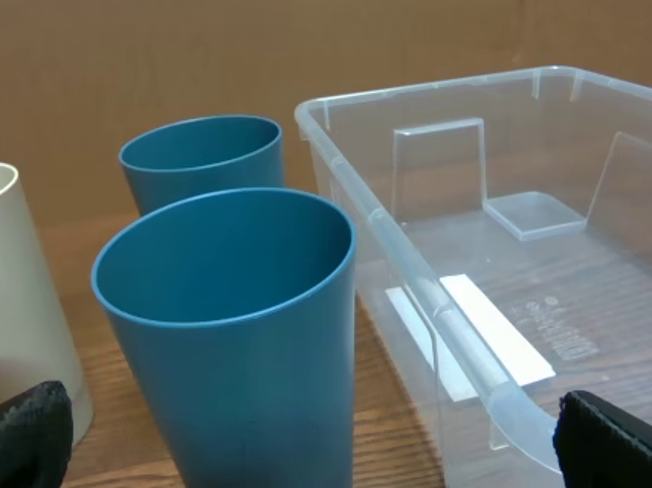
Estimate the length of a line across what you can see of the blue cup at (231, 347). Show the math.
Actual size ≈ 7.2 cm
Endpoints: (122, 347), (353, 347)
Size in the image = 353 − 122 = 231 px
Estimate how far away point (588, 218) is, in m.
0.477
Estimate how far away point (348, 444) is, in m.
0.194
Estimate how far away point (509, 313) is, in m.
0.374
